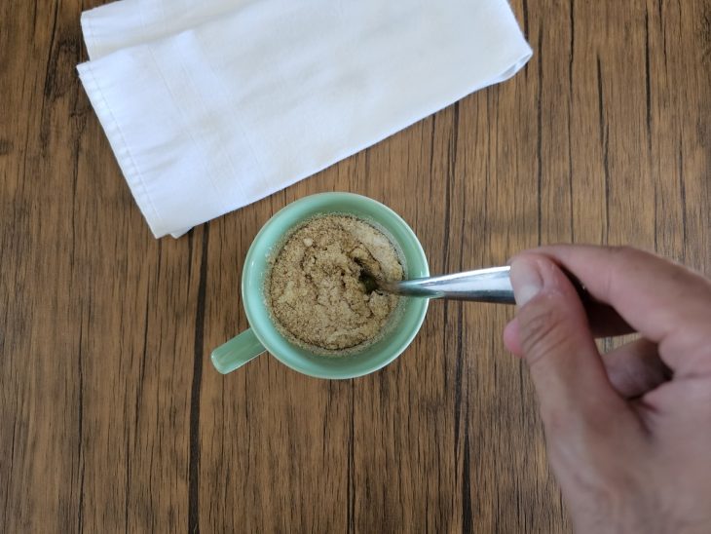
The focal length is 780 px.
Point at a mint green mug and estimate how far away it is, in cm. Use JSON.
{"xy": [264, 320], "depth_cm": 38.9}
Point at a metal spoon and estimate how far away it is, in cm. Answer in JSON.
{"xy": [450, 285], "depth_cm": 34.0}
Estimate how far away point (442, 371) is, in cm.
43.8
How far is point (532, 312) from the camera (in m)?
0.31
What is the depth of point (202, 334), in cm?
43.9
